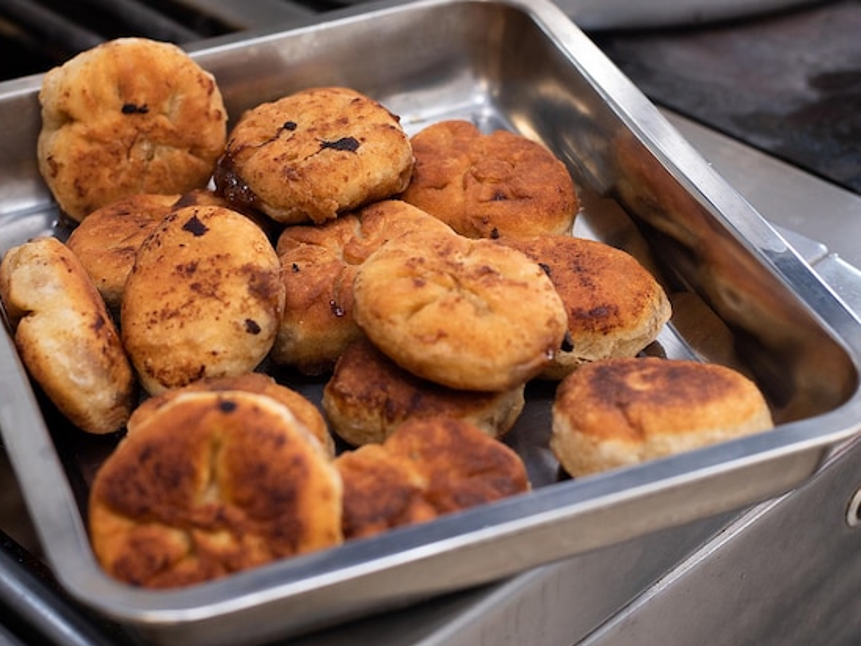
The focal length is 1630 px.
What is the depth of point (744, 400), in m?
0.58
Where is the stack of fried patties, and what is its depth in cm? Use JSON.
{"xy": [295, 303], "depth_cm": 64.0}
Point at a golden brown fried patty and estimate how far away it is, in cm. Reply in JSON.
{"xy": [210, 493], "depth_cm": 52.5}
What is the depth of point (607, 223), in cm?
74.3
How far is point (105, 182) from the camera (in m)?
0.73
